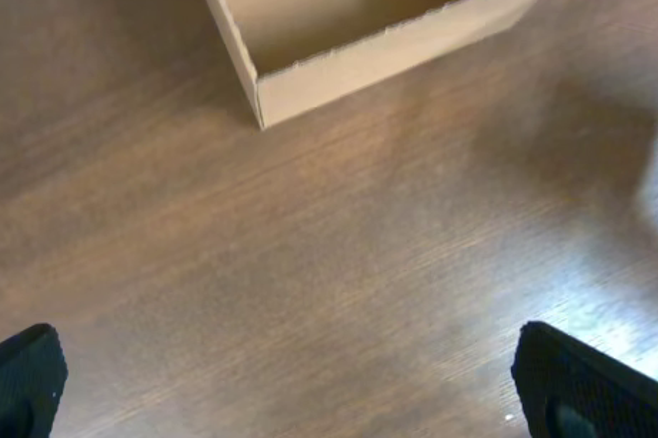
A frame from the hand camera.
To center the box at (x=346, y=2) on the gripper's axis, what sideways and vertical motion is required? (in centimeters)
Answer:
Right 3.7 cm, up 4.2 cm
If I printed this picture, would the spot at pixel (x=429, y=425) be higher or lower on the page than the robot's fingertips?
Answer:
Lower
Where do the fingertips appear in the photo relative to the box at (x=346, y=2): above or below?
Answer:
Below
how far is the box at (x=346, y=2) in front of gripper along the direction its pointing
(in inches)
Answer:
11.3 in
